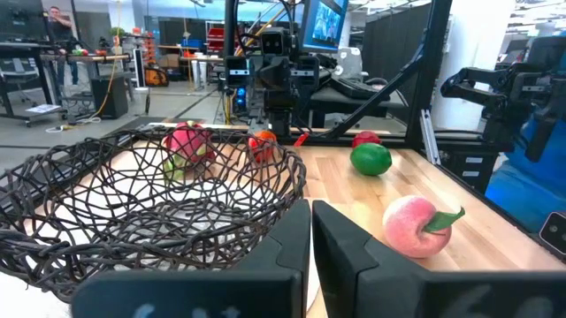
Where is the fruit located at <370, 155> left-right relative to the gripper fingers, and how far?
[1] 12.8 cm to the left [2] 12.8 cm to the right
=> [2]
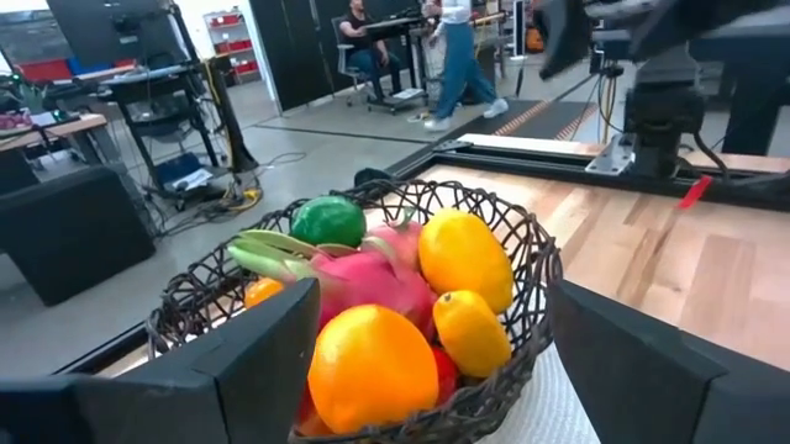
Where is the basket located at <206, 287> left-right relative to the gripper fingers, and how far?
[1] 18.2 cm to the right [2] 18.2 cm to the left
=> [2]
